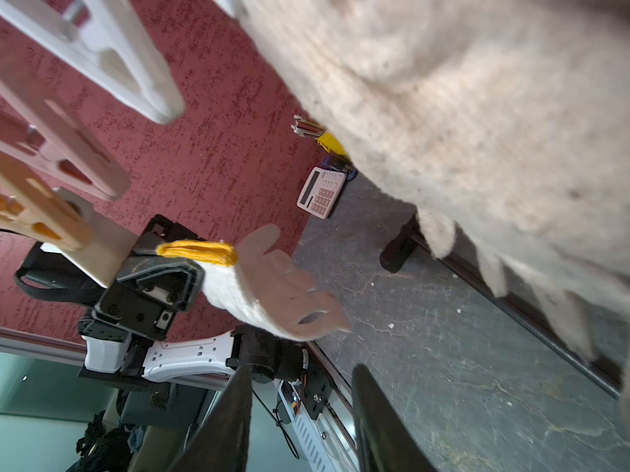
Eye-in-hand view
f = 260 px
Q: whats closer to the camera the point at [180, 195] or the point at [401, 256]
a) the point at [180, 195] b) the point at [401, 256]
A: b
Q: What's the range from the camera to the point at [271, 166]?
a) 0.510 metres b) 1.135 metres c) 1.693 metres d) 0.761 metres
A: d
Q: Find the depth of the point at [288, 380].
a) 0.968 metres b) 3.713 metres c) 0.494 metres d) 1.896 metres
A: c
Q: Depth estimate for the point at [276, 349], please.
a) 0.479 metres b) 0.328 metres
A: a
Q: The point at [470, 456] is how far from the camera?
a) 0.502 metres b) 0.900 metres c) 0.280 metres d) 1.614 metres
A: c
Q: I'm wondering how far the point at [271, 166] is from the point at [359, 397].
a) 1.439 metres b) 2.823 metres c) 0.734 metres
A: c
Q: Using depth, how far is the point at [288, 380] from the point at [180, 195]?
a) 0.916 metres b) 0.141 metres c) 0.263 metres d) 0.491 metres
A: d
